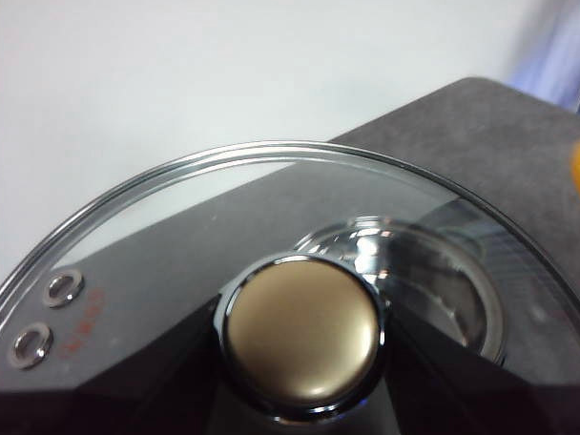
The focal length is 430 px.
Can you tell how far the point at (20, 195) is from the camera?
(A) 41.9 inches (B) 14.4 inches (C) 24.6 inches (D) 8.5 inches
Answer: C
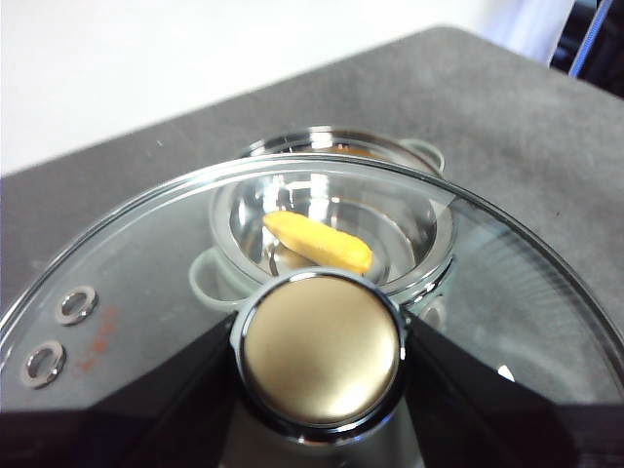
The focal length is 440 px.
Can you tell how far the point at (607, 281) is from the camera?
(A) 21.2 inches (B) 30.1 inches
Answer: A
